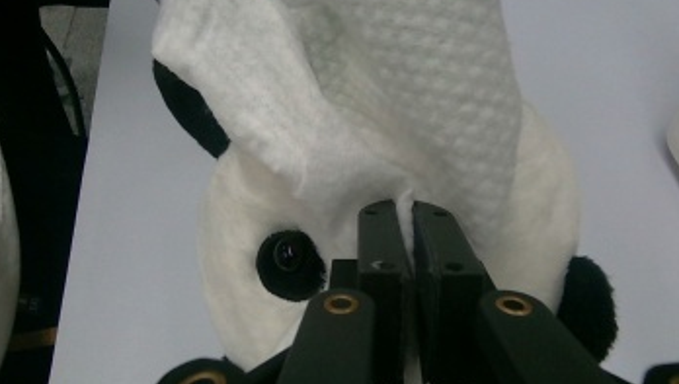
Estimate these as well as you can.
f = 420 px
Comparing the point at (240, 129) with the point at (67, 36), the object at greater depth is the point at (67, 36).
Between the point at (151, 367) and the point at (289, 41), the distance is 15.4 cm.
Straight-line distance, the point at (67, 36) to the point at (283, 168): 184.3 cm.
